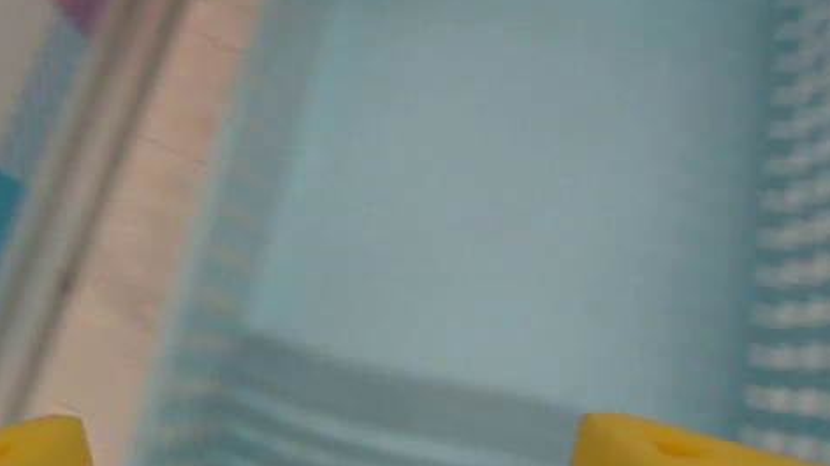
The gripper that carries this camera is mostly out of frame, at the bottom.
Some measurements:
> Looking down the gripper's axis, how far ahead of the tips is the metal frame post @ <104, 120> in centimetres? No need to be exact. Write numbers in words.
twenty-six centimetres
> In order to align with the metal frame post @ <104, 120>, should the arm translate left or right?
left
